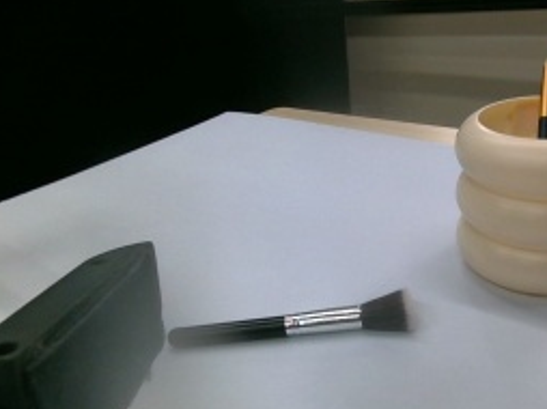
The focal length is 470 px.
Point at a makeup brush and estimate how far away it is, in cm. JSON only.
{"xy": [377, 315], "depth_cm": 27.4}
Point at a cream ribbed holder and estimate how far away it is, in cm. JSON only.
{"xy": [543, 190], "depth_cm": 24.4}
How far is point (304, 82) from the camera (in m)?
1.444
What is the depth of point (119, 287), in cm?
7.3
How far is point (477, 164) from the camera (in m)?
0.266
